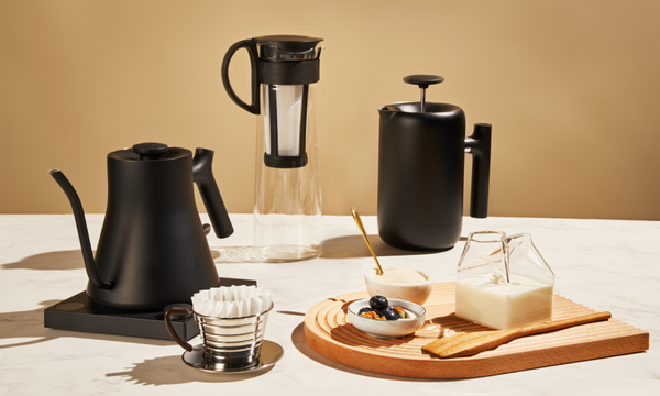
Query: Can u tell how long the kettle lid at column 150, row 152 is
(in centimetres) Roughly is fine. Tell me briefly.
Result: around 9 centimetres
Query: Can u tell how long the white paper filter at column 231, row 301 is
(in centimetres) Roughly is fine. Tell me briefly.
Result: around 8 centimetres
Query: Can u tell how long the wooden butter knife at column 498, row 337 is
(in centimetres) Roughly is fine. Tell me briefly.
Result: around 20 centimetres
